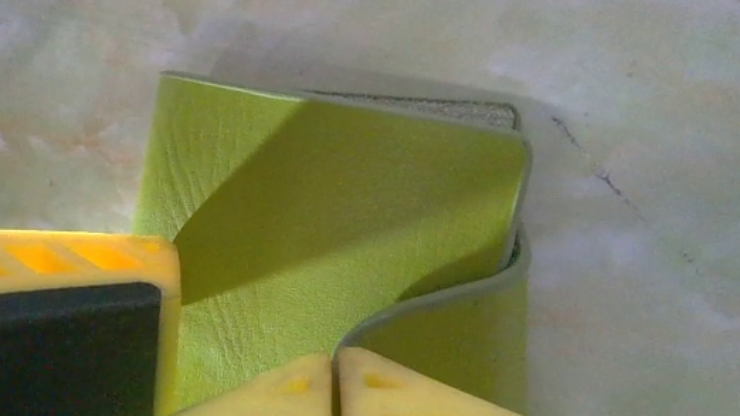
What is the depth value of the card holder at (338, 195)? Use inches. 3.9in.
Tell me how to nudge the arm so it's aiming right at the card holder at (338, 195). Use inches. 0.0in right; 1.0in up.
